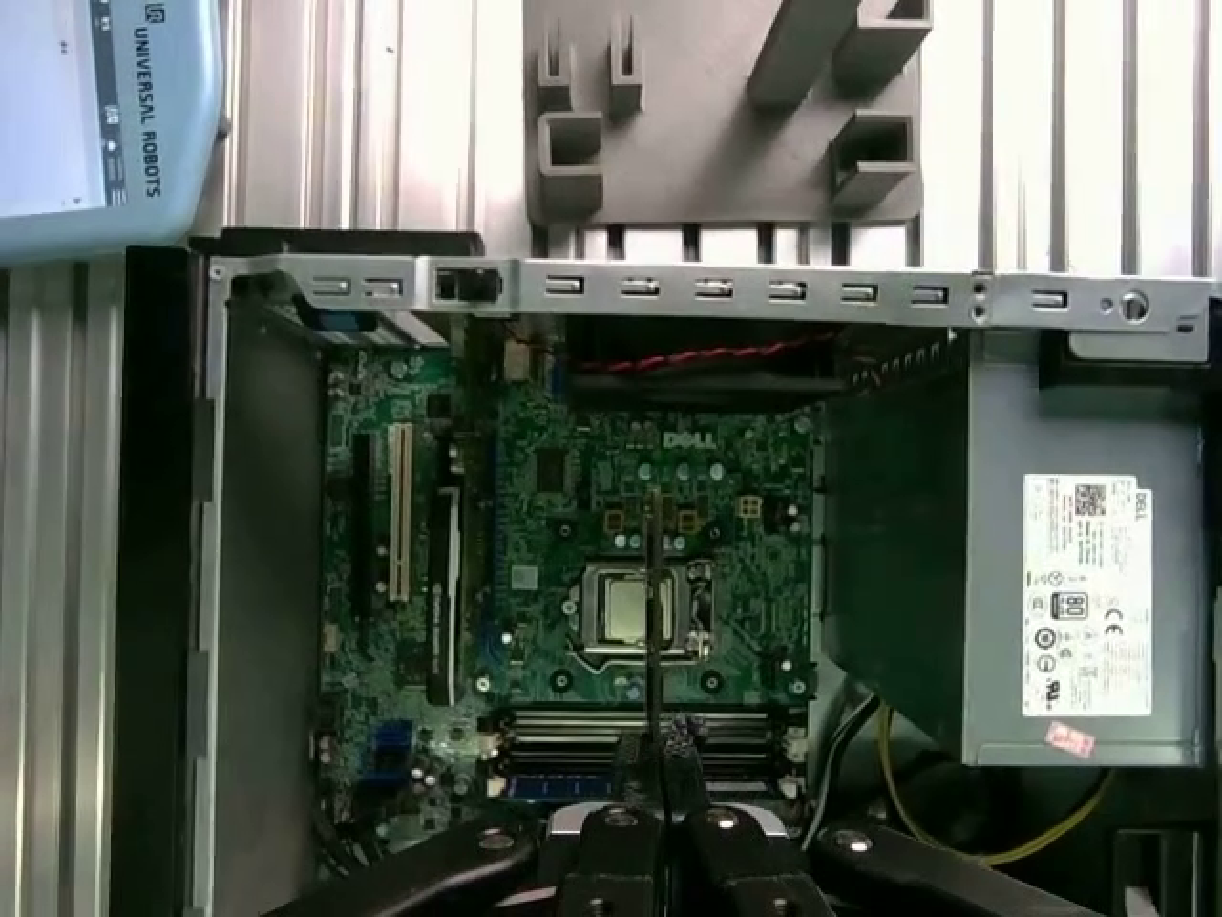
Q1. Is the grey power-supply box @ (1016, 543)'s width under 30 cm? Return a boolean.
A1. True

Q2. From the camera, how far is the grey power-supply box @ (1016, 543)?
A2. I'd say 24.1 cm.

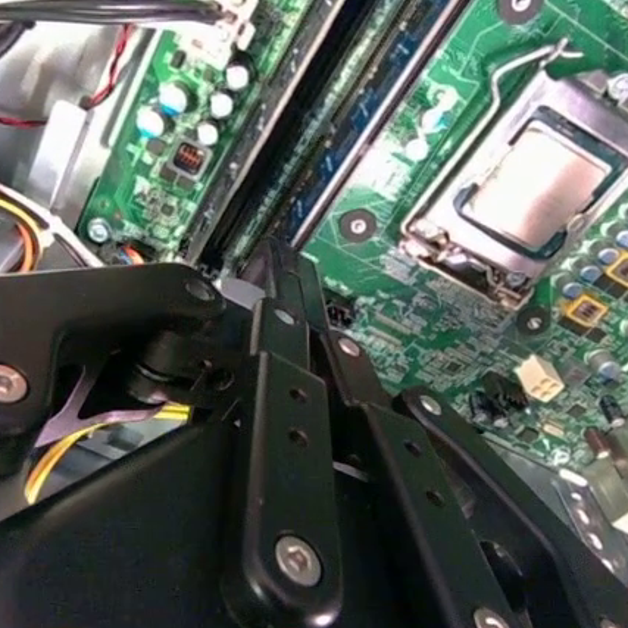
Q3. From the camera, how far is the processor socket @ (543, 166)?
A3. I'd say 16.9 cm.

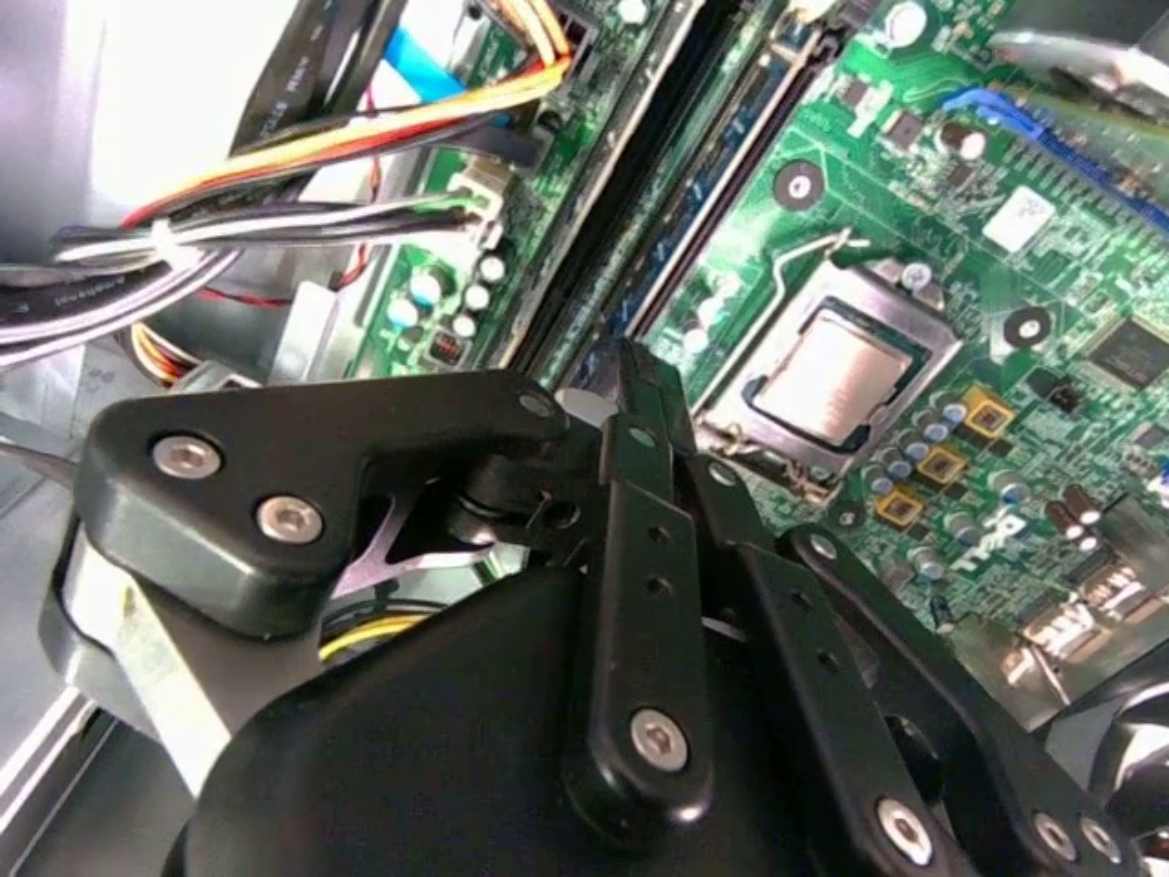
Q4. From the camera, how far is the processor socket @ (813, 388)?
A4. I'd say 19.7 cm.

